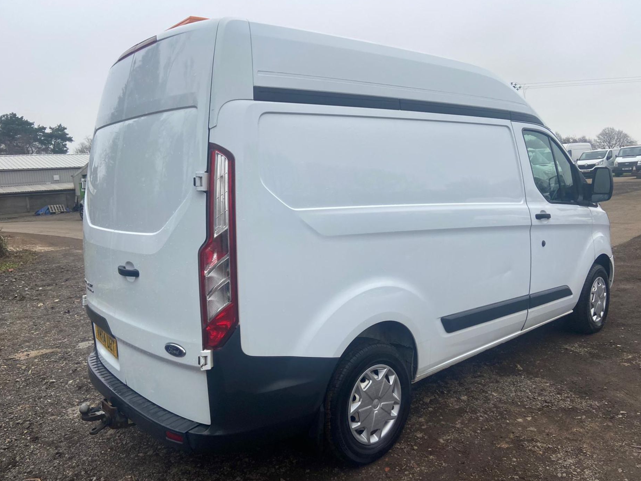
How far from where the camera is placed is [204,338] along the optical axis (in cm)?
229

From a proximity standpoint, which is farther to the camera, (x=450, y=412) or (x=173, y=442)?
(x=450, y=412)

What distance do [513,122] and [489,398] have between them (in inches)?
84.0

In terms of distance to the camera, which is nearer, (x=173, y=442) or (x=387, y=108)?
(x=173, y=442)

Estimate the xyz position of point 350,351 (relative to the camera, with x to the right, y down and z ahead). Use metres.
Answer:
(0.17, 0.61, 2.75)

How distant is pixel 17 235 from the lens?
17.8m

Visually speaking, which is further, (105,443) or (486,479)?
(105,443)

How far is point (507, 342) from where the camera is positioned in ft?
16.0

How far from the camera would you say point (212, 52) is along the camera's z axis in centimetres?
232

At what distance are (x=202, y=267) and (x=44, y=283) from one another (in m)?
7.34

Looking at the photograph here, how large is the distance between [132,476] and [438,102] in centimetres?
296

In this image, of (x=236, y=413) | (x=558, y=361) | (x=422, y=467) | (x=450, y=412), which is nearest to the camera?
(x=236, y=413)

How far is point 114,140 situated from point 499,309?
2855 millimetres

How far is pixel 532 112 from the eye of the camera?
4182mm

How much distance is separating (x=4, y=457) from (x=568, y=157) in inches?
196

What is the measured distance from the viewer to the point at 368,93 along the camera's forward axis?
285 cm

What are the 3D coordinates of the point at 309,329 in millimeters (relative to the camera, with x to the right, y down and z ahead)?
(-58, 446, 2505)

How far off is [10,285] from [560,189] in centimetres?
816

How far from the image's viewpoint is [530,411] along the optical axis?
3.48 m

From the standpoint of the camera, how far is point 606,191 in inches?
180

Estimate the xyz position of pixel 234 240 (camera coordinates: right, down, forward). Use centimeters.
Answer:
(-39, 0, 225)

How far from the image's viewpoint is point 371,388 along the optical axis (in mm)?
2858

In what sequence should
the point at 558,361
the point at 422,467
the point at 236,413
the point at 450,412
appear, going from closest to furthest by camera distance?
the point at 236,413 → the point at 422,467 → the point at 450,412 → the point at 558,361
